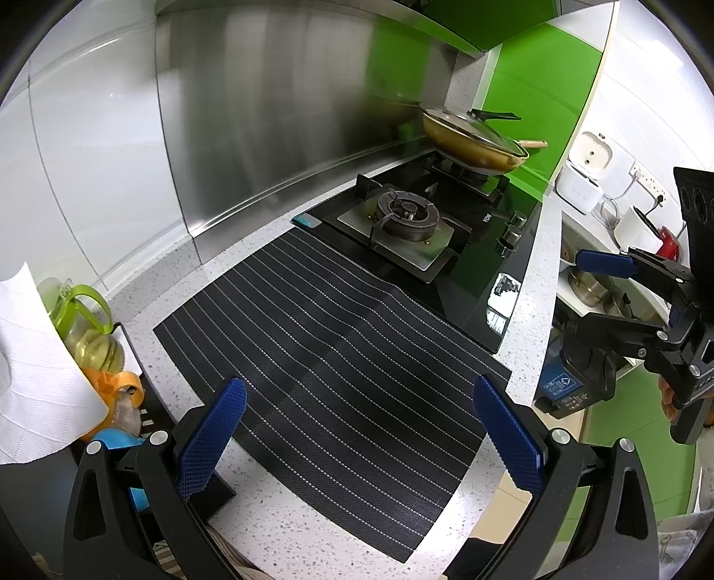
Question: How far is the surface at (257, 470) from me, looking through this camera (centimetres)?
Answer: 23.6

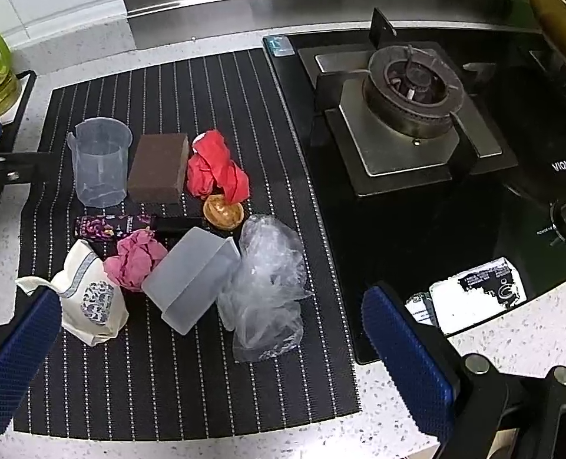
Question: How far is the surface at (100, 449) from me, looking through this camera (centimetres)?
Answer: 23.2

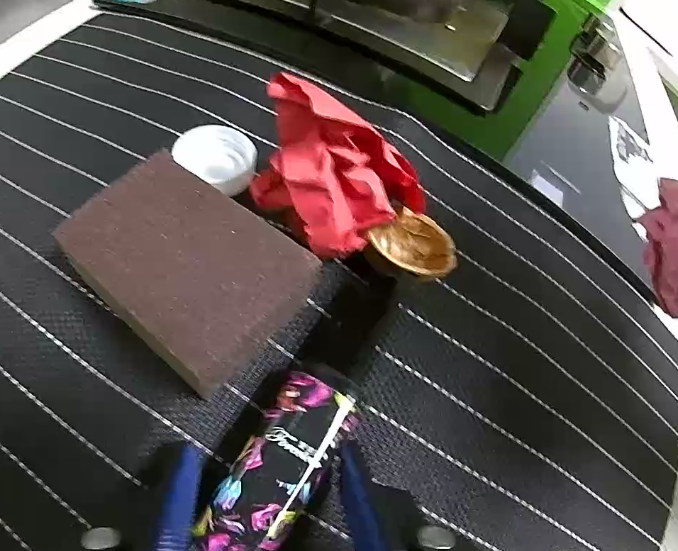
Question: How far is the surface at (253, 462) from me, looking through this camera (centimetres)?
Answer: 10.1

